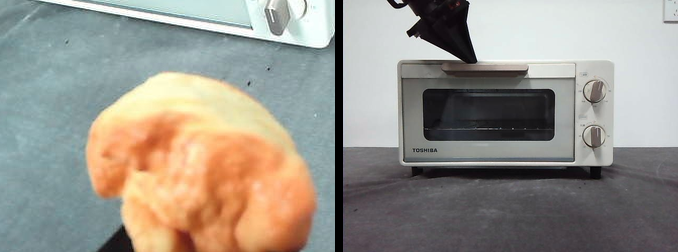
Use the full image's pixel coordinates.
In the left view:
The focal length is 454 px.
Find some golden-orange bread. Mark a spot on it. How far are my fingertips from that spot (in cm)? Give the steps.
Where the fingertips would meet: pixel (196, 203), depth ≈ 12.3 cm
Golden-orange bread: pixel (200, 187), depth ≈ 7.7 cm
Forward = object depth - fingertip depth = 7.7 - 12.3 = -4.6 cm
Right of the fingertips ≈ 0.0 cm
Down from the fingertips ≈ -1.4 cm
Straight-line distance = √(forward² + right² + down²) = √((-4.6)² + 0.0² + (-1.4)²) = 4.8 cm
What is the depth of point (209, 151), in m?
0.08
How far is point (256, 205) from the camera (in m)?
0.08
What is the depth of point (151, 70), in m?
0.44
